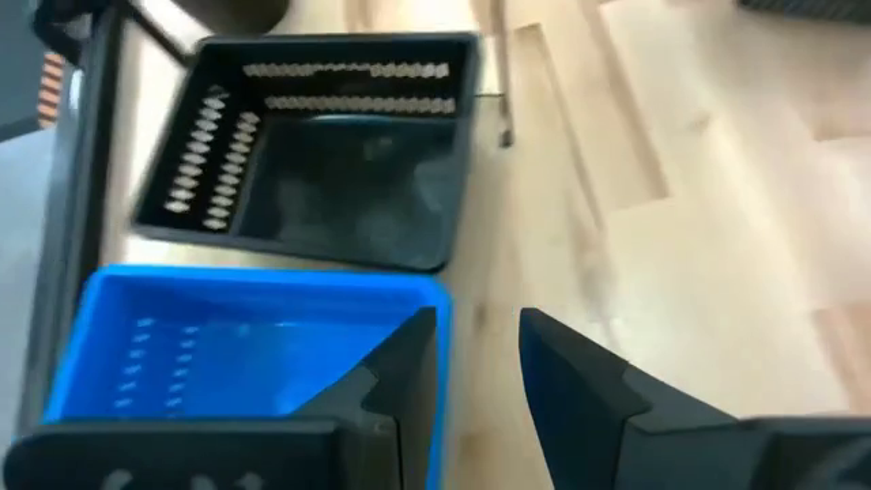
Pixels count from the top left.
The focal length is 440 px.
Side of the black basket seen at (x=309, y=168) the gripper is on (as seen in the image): right
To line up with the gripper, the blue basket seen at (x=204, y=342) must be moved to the right in this image.
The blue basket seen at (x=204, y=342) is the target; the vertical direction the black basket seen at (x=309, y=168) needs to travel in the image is down.
